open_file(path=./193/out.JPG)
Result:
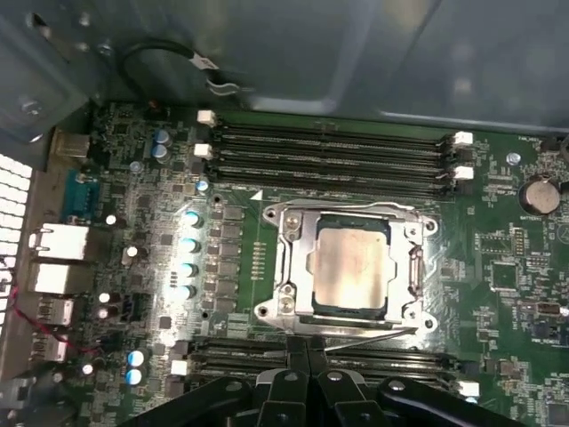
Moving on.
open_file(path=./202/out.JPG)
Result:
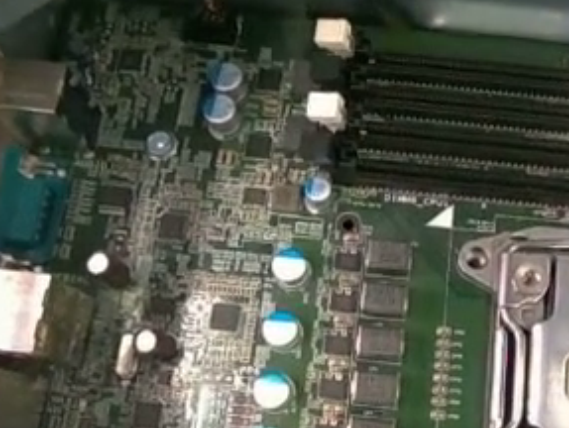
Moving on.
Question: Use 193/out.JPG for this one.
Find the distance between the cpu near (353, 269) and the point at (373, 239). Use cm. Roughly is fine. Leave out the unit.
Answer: 2

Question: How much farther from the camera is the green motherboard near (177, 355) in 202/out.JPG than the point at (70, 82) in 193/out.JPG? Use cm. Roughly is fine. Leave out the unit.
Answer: 4

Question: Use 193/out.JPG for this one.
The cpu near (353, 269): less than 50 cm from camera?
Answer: Yes

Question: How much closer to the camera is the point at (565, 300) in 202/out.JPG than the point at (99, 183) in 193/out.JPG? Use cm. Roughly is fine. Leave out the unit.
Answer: 3

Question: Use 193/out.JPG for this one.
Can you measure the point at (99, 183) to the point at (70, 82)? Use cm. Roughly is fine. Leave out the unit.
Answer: 7

